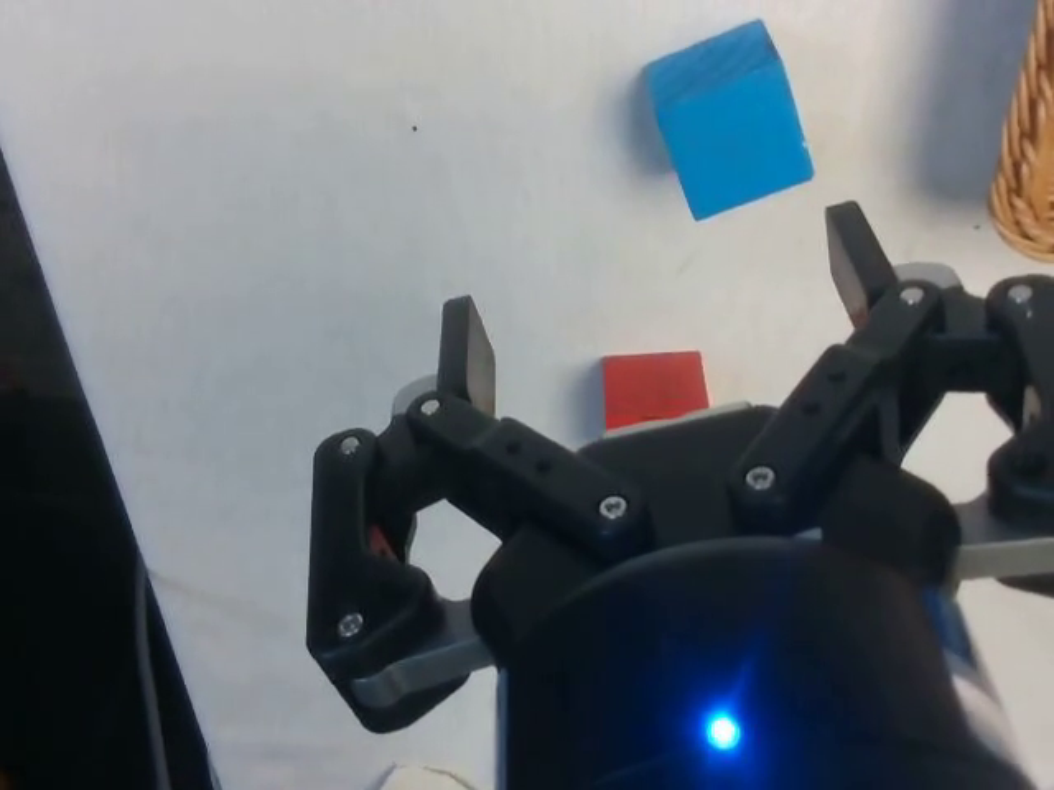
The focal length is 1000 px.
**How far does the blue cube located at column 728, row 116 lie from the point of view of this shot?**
approximately 373 mm

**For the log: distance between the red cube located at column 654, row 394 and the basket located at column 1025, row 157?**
approximately 184 mm

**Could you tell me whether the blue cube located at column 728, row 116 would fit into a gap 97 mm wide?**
yep

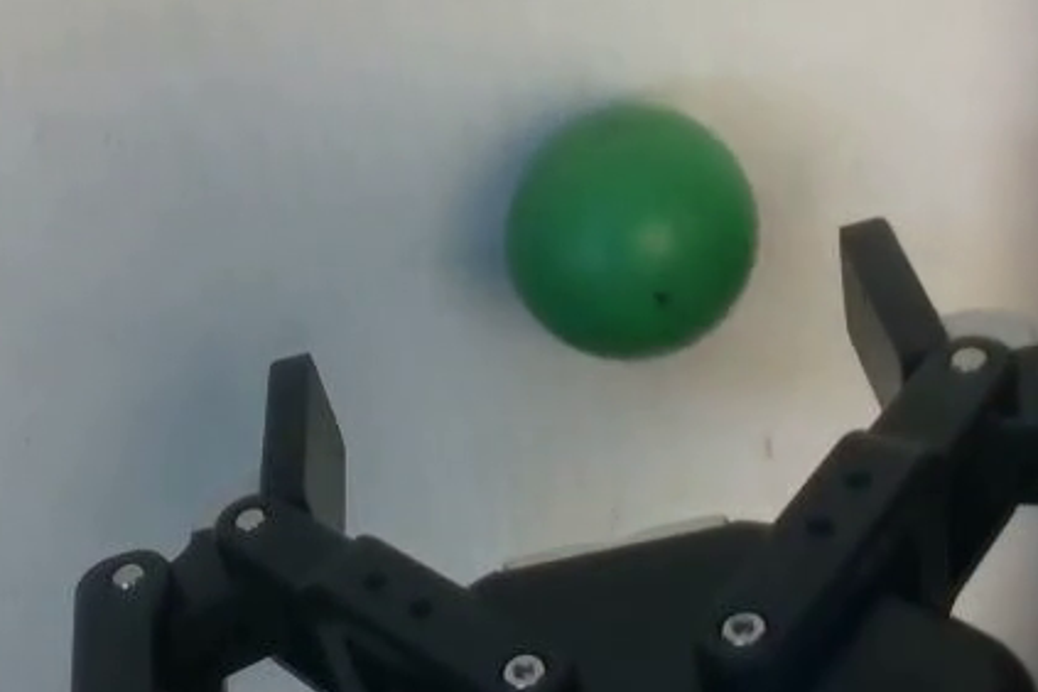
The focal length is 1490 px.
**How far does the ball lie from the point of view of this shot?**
approximately 245 mm

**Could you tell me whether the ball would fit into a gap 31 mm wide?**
nope

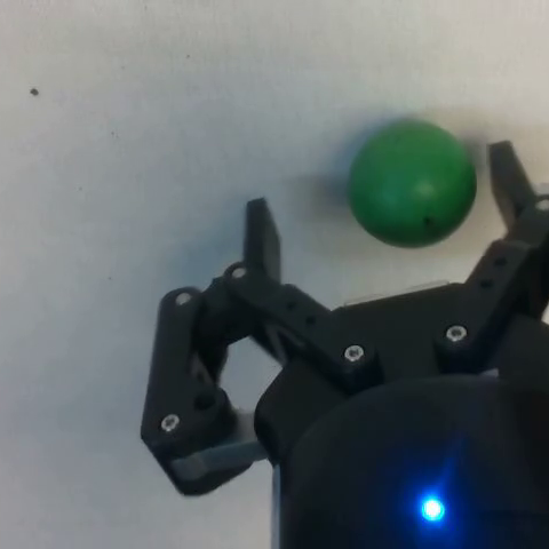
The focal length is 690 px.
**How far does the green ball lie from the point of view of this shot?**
approximately 223 mm

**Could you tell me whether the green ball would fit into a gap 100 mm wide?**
yep

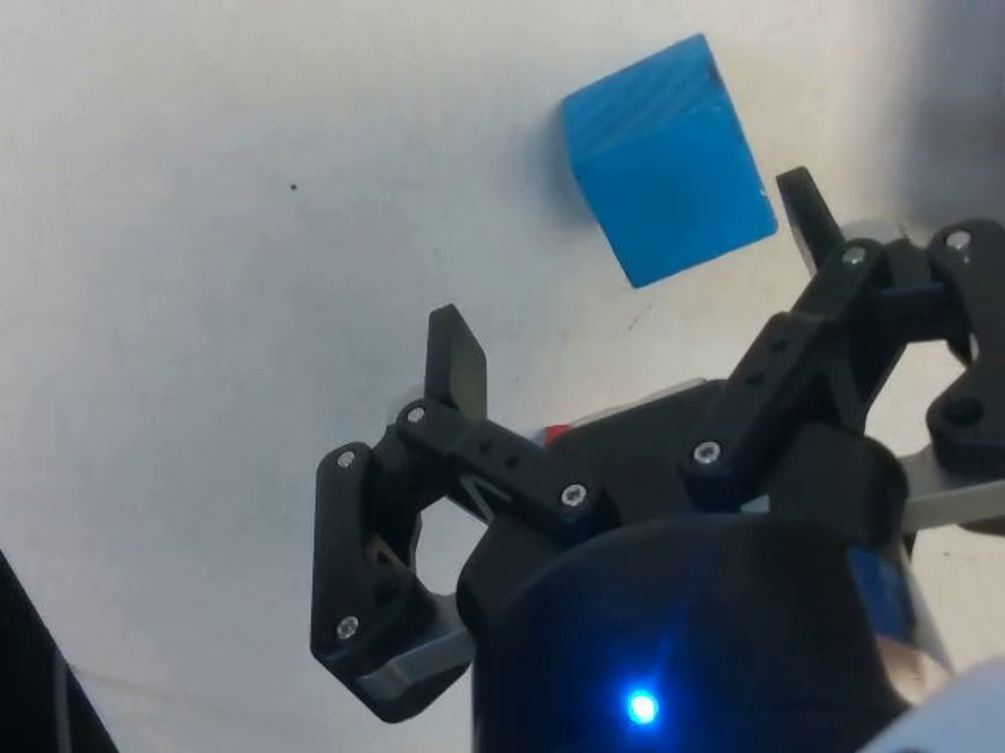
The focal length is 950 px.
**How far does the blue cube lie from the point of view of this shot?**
approximately 277 mm

